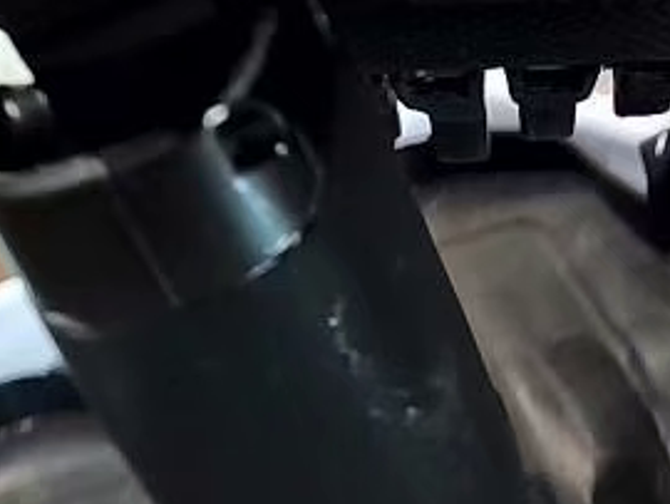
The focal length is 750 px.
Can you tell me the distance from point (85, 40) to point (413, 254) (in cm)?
2.8

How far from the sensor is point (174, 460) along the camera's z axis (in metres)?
0.061

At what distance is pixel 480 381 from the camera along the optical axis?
70 mm

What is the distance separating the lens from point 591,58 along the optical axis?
67 mm

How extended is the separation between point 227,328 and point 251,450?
0.035 ft

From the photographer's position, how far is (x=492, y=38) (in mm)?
65

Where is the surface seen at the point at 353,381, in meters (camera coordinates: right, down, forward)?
(0.001, 0.010, 0.060)

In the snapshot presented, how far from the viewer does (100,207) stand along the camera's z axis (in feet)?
0.178

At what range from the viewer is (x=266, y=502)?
0.062 meters

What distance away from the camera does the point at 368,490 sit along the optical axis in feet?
0.203

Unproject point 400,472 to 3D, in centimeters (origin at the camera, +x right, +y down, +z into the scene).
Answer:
(0.5, 1.9, 6.2)

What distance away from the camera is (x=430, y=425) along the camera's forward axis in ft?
0.208

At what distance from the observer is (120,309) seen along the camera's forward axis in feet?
0.186

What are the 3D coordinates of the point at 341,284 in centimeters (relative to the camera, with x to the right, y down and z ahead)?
(0.1, 0.2, 5.8)
